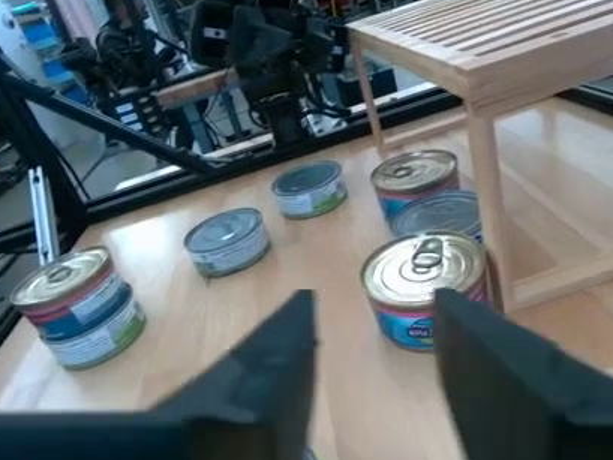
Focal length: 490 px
[INFO] the gold-lidded can located at 417,174 depth estimate: 44.9 centimetres
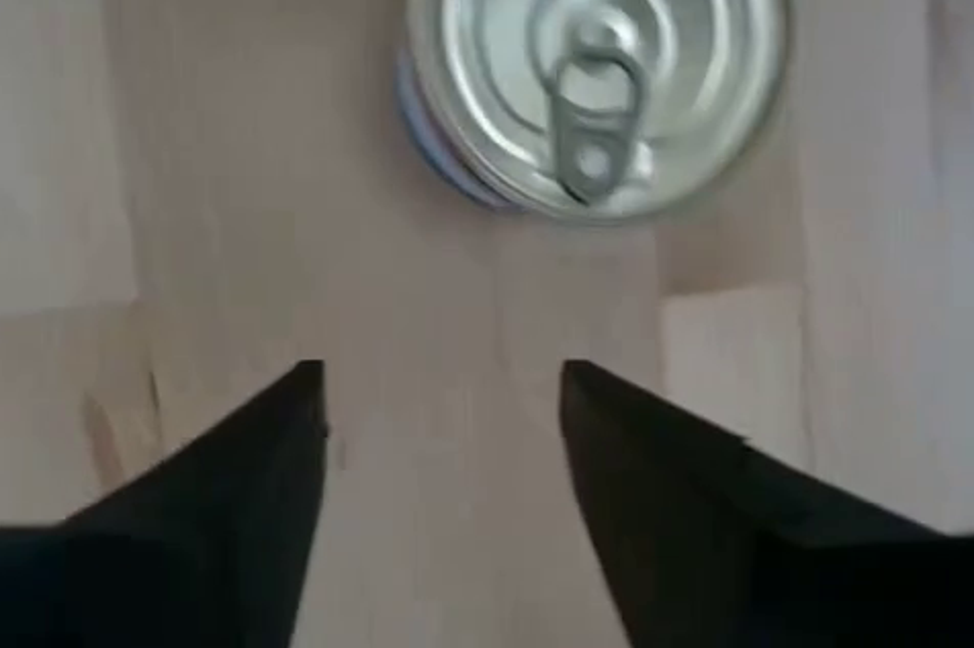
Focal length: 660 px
[INFO] the pale-lidded can located at 590,70 depth estimate: 13.9 centimetres
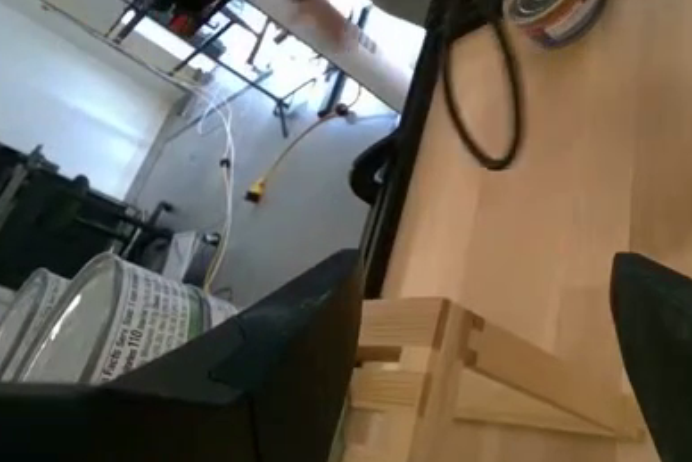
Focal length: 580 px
[INFO] the silver-lidded can located at 131,314 depth estimate: 17.4 centimetres
